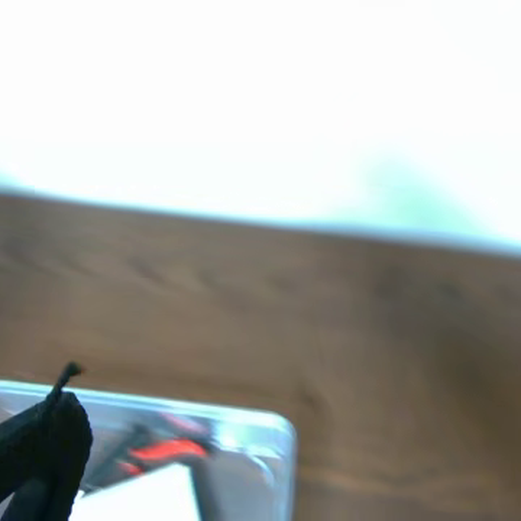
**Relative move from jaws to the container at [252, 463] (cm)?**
6.1 cm left, 33.2 cm down and 28.8 cm forward to reach the container at [252, 463].

